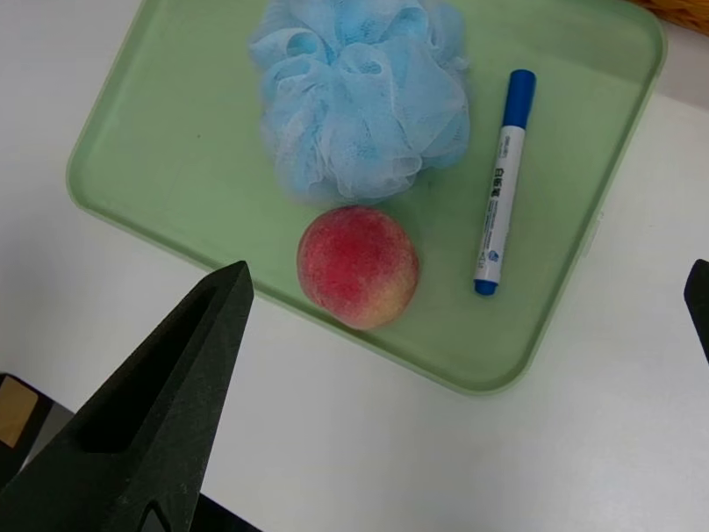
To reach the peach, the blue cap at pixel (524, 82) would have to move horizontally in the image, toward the left.
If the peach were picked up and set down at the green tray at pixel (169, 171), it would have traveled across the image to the left.
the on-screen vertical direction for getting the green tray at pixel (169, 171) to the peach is down
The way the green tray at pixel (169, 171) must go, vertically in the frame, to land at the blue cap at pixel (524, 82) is up.
